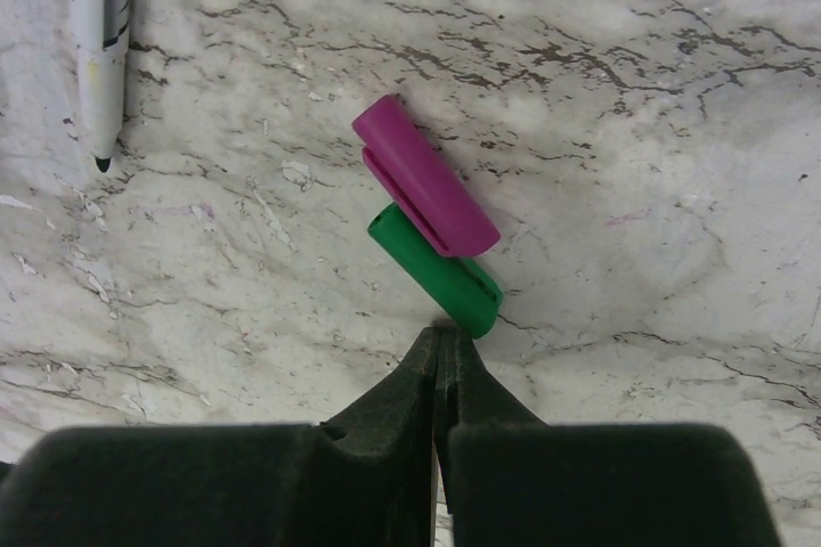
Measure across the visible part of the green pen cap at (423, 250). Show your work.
Physical size ≈ 4.3 cm
Edges: (383, 210), (496, 322)
Size in pixels = sqrt((496 - 383)^2 + (322 - 210)^2) = 159 px
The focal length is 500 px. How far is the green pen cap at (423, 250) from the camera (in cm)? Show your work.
Depth = focal length * physical size / size in pixels = 500 * 4.3 / 159 = 13.5 cm
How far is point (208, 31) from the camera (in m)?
0.11
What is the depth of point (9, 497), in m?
0.03
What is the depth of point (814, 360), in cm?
13.6
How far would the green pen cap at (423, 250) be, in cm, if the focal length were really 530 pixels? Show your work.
Depth = focal length * physical size / size in pixels = 530 * 4.3 / 159 = 14.3 cm
